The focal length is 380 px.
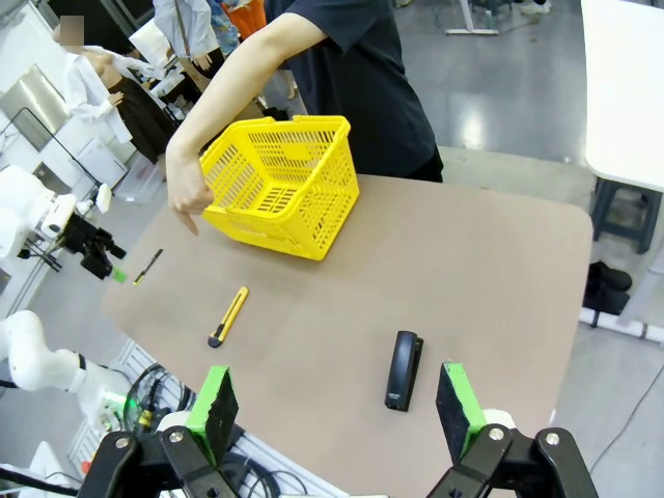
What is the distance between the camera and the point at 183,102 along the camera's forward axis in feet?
9.965

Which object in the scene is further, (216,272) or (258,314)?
(216,272)

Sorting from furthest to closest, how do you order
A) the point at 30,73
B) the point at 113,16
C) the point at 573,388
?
1. the point at 113,16
2. the point at 30,73
3. the point at 573,388

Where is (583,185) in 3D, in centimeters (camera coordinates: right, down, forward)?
(130.2, -38.9, 162.2)

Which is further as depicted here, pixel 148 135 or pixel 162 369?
pixel 148 135

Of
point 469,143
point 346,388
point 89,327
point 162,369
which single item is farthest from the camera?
point 89,327

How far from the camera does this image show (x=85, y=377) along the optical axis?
2.737 feet

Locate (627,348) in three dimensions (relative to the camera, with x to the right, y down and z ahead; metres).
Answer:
(1.128, 0.335, 1.097)

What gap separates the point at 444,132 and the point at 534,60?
109.5cm

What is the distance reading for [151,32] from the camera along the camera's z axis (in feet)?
8.385

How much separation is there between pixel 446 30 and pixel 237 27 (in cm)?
187.7

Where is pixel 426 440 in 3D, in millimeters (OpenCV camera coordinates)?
(138, 261, 493)

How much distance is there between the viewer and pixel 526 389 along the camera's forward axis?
474 mm

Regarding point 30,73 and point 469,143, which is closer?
point 469,143

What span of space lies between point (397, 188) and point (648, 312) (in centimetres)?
122.9

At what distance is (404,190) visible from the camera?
2.540 feet

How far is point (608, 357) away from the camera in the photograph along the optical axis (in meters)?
1.119

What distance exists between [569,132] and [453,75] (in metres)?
1.047

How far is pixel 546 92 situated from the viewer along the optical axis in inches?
81.20

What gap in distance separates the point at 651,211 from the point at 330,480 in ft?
4.906

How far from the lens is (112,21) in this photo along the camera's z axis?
11.474ft

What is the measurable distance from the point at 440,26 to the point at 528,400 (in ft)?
12.010

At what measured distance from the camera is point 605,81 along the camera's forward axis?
2.430 feet
